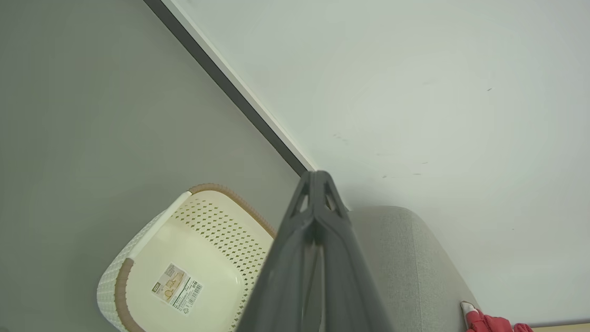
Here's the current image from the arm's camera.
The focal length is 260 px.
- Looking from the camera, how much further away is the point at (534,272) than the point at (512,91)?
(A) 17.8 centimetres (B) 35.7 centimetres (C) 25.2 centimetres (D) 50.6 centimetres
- B
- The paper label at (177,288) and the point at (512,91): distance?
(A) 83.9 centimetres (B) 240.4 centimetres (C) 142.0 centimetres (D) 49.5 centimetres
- A
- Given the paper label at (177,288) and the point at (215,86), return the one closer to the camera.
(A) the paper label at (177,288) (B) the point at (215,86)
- A
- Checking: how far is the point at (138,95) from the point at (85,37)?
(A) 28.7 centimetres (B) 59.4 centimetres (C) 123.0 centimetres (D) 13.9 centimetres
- D
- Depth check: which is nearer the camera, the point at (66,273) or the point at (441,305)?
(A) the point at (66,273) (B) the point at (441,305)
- A
